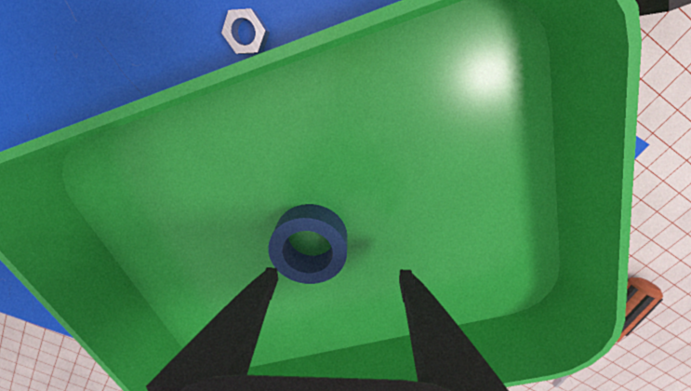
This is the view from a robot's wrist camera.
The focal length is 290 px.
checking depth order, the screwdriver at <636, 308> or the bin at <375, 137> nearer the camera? bin
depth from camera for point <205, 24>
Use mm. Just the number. 153
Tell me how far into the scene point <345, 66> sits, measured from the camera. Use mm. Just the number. 158
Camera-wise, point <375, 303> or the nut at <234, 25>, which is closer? nut at <234, 25>
